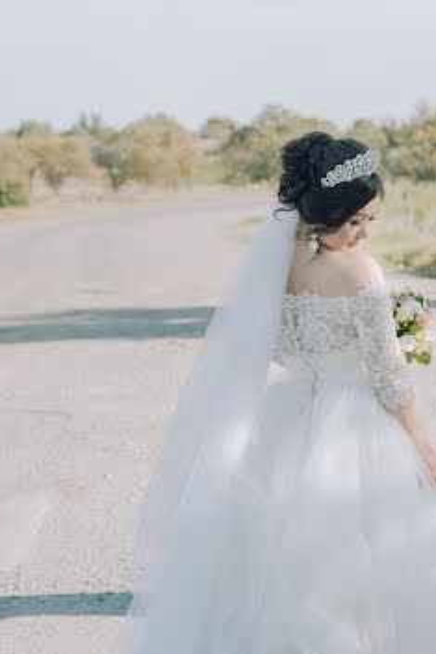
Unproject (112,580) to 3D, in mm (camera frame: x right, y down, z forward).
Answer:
(-490, 1177, 7966)

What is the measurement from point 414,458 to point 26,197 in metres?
60.5

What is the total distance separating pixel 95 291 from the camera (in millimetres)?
24146

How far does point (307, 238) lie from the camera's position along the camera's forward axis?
5240 millimetres

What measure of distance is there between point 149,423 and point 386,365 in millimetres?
7457

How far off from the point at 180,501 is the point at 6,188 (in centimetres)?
5979

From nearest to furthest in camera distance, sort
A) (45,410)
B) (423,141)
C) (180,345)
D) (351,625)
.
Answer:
(351,625)
(45,410)
(180,345)
(423,141)

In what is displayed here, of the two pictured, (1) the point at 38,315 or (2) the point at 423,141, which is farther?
(2) the point at 423,141

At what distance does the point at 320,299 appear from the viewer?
5205mm

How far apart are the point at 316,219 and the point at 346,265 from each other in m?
0.17

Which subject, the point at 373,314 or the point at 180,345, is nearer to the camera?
the point at 373,314

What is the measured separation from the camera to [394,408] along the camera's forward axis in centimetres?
523

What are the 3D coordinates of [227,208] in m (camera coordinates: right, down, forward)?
(0.30, -3.86, 55.74)

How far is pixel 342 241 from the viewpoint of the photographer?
5203 mm

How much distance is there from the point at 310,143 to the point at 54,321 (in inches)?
595

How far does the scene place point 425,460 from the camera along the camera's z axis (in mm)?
5283

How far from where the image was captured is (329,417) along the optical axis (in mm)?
5183

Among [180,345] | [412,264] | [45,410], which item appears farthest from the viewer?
[412,264]

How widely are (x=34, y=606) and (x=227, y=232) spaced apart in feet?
105

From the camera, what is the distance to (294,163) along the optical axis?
5209mm

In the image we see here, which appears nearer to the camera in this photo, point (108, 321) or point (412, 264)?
point (108, 321)

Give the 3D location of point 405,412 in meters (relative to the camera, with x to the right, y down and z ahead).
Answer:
(0.57, 0.26, 5.24)

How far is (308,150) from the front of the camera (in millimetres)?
5173
